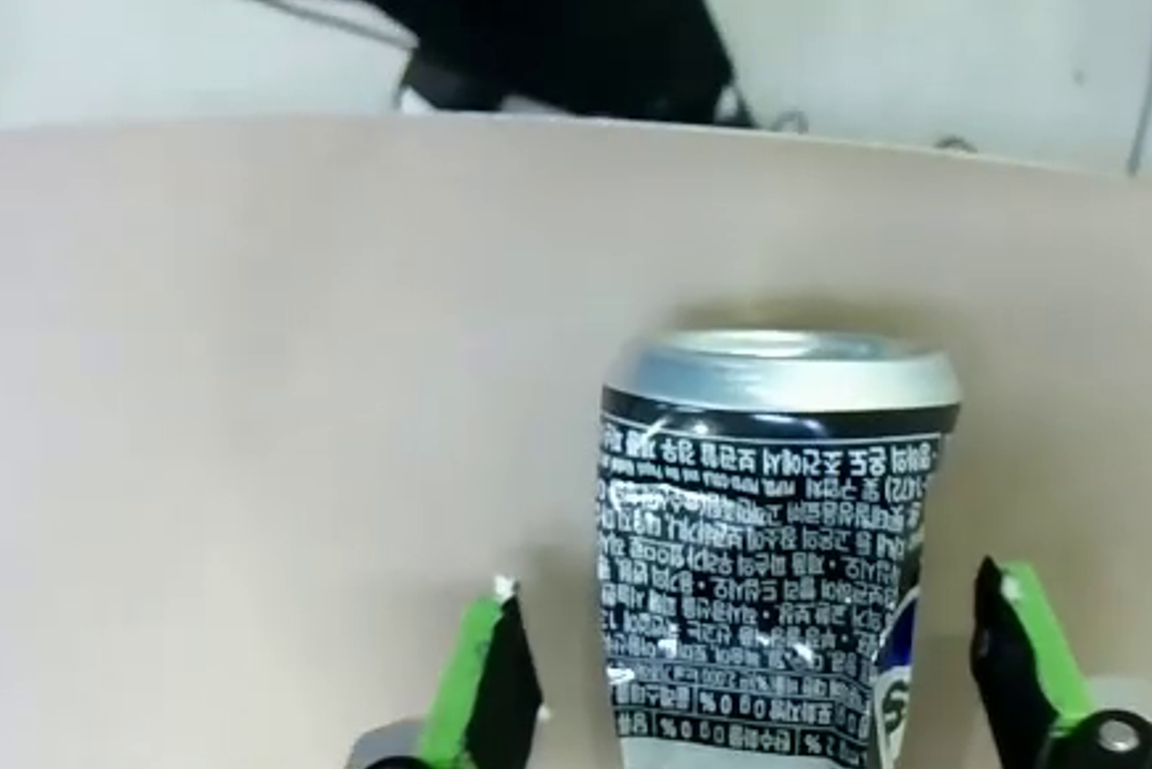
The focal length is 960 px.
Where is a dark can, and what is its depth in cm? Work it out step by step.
Position in the image: (770, 455)
Opposite edges: (603, 631), (910, 631)
Apparent size = 910 - 603 = 307 px
Physical size ≈ 4.2 cm
Distance from the camera = focal length · physical size / apparent size = 960 · 4.2 / 307 = 13.1 cm
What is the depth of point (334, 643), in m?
0.18
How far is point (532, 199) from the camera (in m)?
0.17
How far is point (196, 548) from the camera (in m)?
0.19
